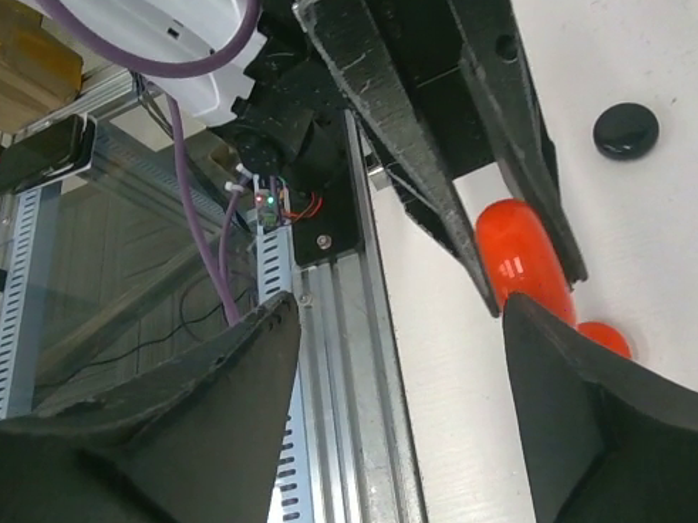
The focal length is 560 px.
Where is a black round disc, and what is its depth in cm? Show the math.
Location: (627, 128)
Opposite edges: (593, 131), (658, 131)
Apparent span = 658 - 593 = 65 px
Real span ≈ 4.8 cm
Depth = focal length × real span / apparent span = 560 × 4.8 / 65 = 41.4 cm
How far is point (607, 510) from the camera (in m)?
0.073
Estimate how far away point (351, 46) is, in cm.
18.3
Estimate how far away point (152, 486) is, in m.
0.061
